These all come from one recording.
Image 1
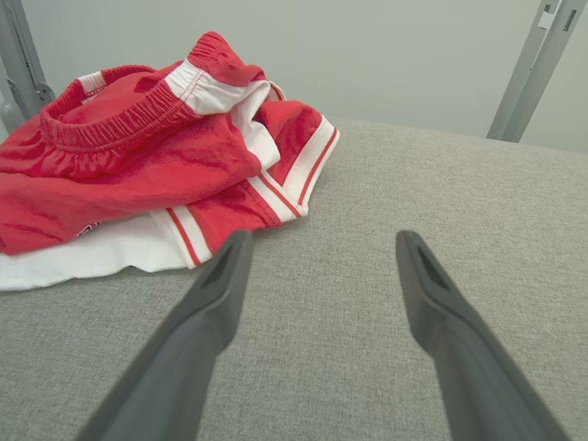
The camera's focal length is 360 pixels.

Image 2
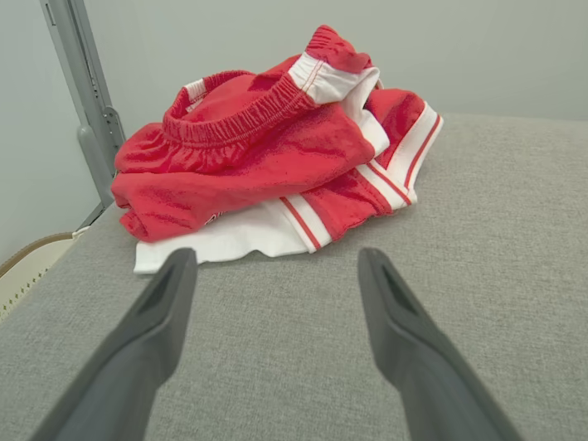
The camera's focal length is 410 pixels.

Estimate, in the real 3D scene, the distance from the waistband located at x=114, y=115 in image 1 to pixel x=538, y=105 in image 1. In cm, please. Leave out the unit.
78.8
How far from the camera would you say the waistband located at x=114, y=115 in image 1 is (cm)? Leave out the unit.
21.6
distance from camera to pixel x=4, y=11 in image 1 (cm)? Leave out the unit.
65.9
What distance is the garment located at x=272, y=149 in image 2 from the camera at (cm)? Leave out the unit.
27.9
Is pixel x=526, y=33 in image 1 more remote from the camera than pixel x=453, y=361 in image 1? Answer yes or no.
Yes.
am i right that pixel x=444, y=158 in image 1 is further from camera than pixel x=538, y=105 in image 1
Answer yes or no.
No.
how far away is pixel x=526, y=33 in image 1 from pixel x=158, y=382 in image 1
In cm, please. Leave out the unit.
80.8
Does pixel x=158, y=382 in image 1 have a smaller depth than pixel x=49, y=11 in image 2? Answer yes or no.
Yes.
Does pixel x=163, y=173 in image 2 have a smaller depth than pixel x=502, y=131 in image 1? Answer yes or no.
Yes.
